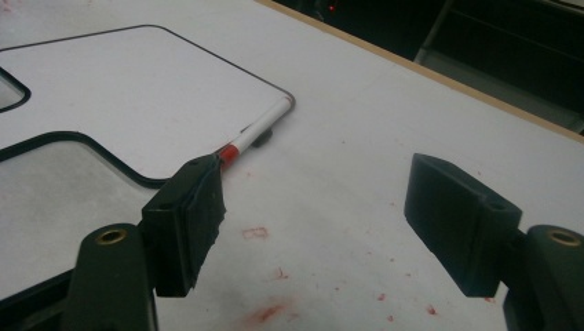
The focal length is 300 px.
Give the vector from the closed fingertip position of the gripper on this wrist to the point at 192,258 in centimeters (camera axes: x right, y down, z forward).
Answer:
(-3.3, 1.6, -3.9)

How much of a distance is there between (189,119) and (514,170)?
0.957 ft

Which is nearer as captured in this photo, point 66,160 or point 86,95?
point 66,160

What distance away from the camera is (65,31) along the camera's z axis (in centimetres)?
29.3

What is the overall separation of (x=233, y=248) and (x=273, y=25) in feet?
1.183

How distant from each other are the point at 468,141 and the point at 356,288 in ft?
0.721

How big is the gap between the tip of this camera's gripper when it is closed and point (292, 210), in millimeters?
79

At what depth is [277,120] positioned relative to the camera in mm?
255

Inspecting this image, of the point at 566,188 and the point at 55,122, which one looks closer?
the point at 55,122

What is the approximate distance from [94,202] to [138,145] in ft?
0.154

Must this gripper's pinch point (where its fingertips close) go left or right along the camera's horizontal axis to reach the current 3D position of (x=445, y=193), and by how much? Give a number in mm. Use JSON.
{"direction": "right", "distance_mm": 33}

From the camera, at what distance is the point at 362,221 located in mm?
193

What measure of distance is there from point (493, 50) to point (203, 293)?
1.686 metres

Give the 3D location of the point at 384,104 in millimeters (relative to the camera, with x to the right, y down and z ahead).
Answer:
(100, -65, 320)

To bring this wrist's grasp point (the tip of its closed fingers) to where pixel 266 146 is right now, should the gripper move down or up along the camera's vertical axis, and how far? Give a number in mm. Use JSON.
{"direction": "up", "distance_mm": 20}

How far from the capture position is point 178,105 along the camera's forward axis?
23.6cm

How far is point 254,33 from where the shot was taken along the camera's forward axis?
0.388 meters

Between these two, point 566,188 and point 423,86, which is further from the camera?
point 423,86

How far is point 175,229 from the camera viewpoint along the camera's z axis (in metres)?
0.067

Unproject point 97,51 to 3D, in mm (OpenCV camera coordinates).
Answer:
(-177, -103, 271)

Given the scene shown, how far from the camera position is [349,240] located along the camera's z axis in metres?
0.179

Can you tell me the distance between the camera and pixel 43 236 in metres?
0.143

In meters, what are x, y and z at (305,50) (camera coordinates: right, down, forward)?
(0.017, -0.147, 0.383)

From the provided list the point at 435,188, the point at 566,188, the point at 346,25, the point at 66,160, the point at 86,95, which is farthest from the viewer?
the point at 346,25

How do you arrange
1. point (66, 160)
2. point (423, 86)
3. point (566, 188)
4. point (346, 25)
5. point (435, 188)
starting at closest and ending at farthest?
point (435, 188), point (66, 160), point (566, 188), point (423, 86), point (346, 25)

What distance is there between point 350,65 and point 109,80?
0.876 feet

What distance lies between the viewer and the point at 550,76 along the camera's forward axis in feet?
4.252
